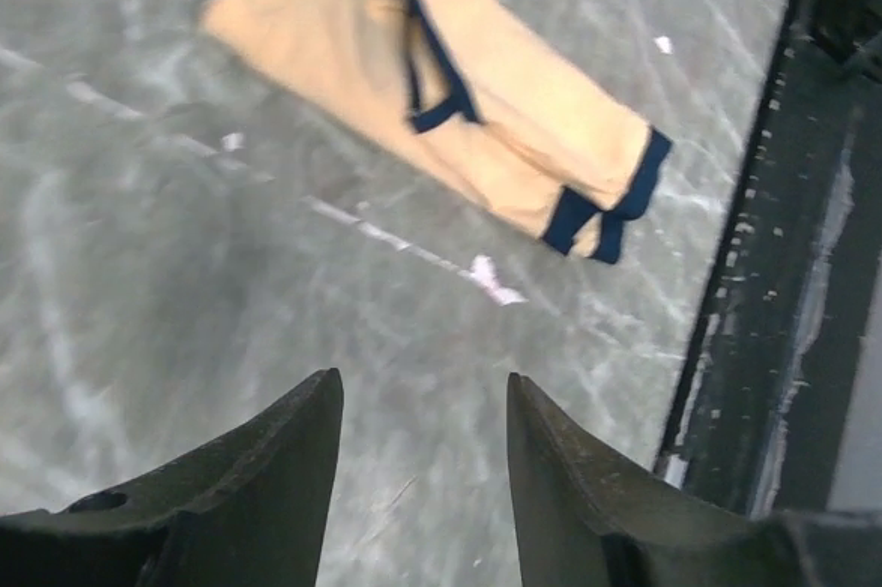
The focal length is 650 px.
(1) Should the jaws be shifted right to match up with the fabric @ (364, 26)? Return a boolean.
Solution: false
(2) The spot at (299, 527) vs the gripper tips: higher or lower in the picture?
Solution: lower
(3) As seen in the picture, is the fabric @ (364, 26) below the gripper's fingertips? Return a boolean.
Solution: false
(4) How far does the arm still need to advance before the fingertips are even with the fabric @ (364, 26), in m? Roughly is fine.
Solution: 0.19
